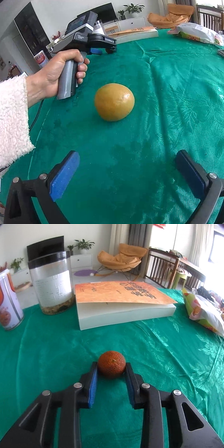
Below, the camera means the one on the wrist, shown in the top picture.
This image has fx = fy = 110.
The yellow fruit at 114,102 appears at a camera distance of 13 centimetres.
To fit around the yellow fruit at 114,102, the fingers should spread 5 centimetres.
